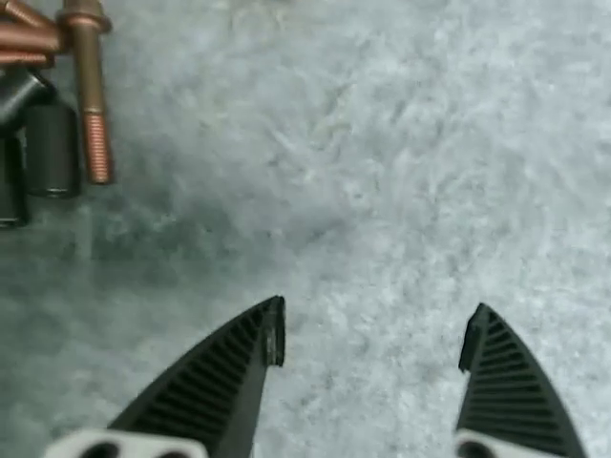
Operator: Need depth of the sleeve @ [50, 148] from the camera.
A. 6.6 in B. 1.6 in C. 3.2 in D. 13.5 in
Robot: A. 6.6 in
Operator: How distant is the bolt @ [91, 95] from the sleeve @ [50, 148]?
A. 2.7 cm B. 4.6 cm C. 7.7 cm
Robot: A. 2.7 cm
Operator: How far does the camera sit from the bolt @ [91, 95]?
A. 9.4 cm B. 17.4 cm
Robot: B. 17.4 cm
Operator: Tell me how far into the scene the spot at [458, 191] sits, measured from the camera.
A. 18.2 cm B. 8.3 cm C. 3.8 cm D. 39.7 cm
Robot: A. 18.2 cm
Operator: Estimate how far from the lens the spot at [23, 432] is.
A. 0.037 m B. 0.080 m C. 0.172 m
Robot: C. 0.172 m
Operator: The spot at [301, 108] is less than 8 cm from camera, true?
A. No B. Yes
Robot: A. No
